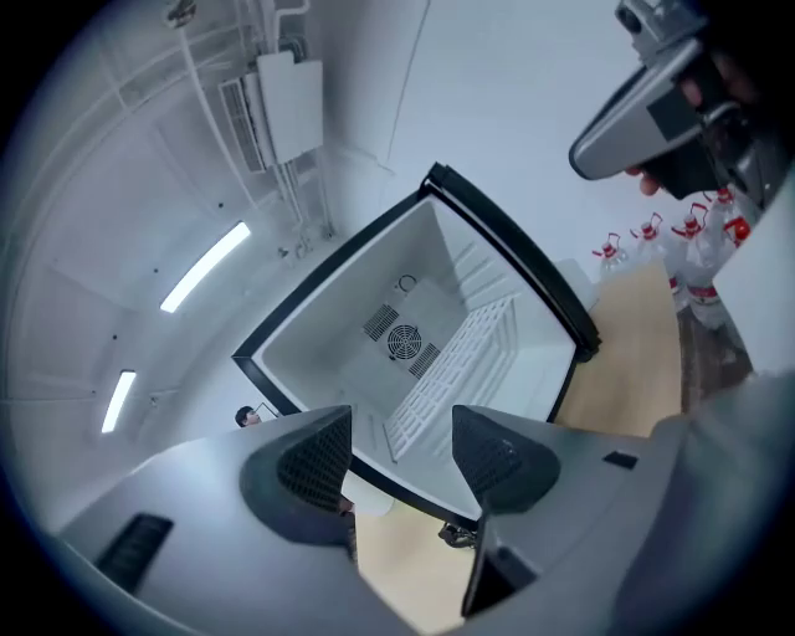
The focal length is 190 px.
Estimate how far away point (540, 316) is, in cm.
31.7
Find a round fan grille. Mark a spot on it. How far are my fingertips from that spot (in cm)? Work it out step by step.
Where the fingertips would meet: pixel (413, 401), depth ≈ 11.0 cm
Round fan grille: pixel (404, 340), depth ≈ 44.9 cm
Ahead = object depth - fingertip depth = 44.9 - 11.0 = 33.9 cm
Right of the fingertips ≈ 0.2 cm
Down from the fingertips ≈ 0.9 cm
Total distance = √(ahead² + right² + down²) = √(33.9² + 0.2² + 0.9²) = 33.9 cm
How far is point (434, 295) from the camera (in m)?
0.488
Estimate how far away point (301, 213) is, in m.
2.331
